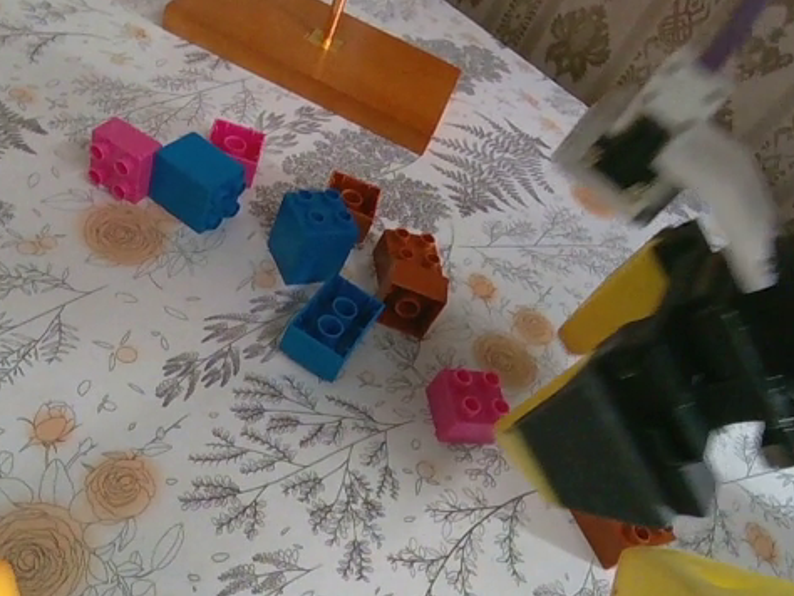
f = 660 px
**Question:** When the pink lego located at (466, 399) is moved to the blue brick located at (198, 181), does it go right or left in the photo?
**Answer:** left

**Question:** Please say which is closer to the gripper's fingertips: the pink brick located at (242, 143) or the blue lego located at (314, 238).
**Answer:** blue lego

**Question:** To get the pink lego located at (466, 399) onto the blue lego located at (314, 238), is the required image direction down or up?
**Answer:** up

